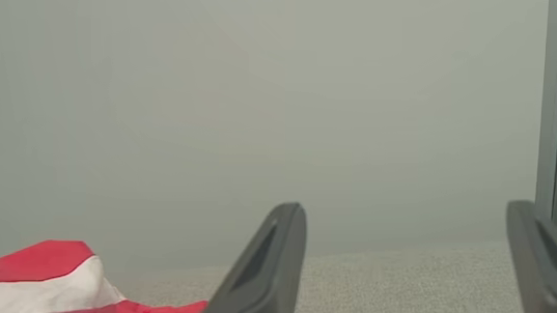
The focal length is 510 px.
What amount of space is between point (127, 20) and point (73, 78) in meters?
0.10

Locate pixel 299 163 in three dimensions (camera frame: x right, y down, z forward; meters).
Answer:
(0.030, 0.010, 0.724)

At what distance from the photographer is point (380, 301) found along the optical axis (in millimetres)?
373

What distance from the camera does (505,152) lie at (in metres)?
0.68

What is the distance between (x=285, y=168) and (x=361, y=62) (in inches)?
7.08

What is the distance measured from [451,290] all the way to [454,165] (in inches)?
14.17

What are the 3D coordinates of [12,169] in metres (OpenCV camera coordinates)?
(-0.339, 0.019, 0.775)

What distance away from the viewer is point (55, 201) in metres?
0.78

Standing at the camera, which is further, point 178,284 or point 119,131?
point 119,131

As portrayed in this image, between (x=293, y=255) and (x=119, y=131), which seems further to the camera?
(x=119, y=131)

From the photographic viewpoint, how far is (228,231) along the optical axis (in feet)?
2.53

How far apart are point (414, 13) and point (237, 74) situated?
24.0 centimetres

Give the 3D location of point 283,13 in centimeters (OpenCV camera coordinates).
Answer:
(0.9, -17.8, 66.5)

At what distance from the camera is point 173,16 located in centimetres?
68.3

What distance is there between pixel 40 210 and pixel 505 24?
67.8 cm

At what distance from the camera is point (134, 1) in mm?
684

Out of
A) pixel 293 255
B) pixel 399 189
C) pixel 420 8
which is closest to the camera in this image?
pixel 293 255

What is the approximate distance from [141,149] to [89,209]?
4.65 inches

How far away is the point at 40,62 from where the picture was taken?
0.72 metres

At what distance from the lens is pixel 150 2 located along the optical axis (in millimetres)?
682

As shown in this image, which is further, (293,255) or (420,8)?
(420,8)

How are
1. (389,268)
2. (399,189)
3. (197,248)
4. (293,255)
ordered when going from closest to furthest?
1. (293,255)
2. (389,268)
3. (399,189)
4. (197,248)

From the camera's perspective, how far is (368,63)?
2.195ft
